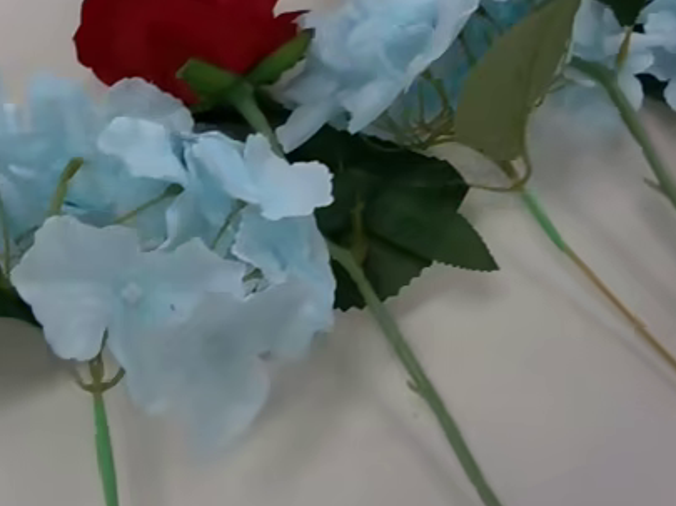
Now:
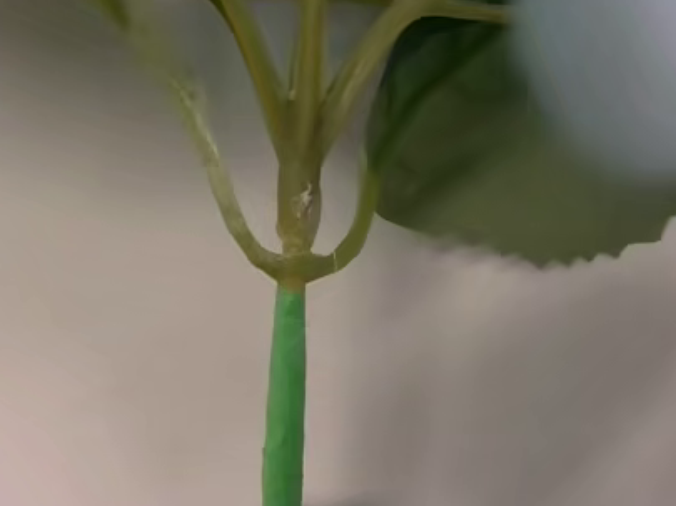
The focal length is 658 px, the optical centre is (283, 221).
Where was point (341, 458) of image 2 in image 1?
[121, 449]
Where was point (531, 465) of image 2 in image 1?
[211, 450]
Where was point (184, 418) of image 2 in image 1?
[48, 432]
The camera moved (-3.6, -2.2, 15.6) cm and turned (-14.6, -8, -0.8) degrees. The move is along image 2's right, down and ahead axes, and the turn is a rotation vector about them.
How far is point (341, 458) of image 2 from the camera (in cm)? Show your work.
Match in image 1: (121, 449)
Lens distortion: small
Without the rotation = (121, 449) rotated by (14.6, 8, 0.8) degrees = (220, 268)
Disparity in y = 268 - 458 = -190 px
Pixels from centre = 268 - 221 = 47 px
Depth = (focal length × move down - pixels from centre × move ahead) / disparity = (658 × (-2.2) - 47 × 15.6) / (-190) = (-1447.6 - 733.2) / (-190) = -2180.8 / (-190) = 11.5 cm
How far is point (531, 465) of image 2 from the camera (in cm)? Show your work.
Match in image 1: (211, 450)
Lens distortion: small
Without the rotation = (211, 450) rotated by (14.6, 8, 0.8) degrees = (303, 273)
Disparity in x = 303 - 531 = -228 px
Pixels from centre = 303 - 283 = 20 px
Depth = (focal length × move right - pixels from centre × move ahead) / disparity = (658 × (-3.6) - 20 × 15.6) / (-228) = (-2368.8 - 312) / (-228) = -2680.8 / (-228) = 11.8 cm
